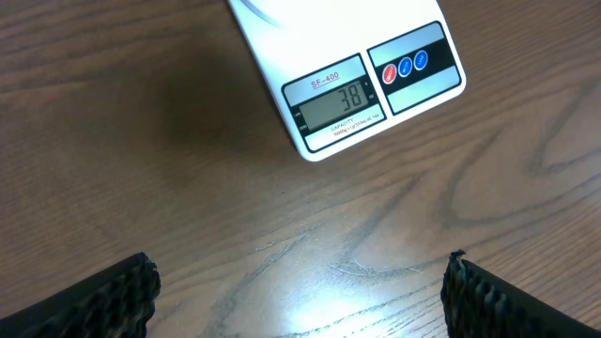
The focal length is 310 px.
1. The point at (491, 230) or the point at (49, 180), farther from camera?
The point at (491, 230).
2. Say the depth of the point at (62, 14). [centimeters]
Roughly 23.0 centimeters.
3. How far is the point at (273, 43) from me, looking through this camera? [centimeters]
Roughly 22.4 centimeters.
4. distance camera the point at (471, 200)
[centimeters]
Roughly 25.9 centimeters.
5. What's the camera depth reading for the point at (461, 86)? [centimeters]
Roughly 24.9 centimeters.
